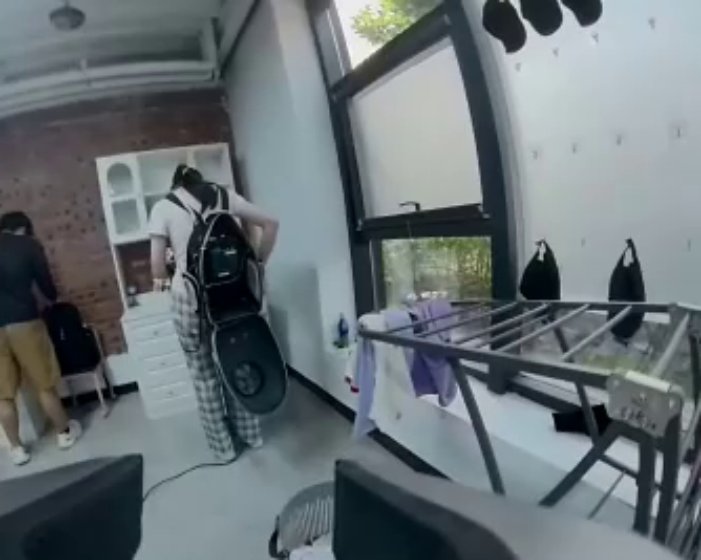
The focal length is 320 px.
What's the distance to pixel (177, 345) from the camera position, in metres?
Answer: ~1.794 m
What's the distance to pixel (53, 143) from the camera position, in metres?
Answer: ~1.691 m
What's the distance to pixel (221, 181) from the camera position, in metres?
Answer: ~2.301 m
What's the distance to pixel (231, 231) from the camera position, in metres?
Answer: ~1.253 m
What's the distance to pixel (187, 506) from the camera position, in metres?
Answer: ~1.055 m
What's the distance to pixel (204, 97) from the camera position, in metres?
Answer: ~2.407 m
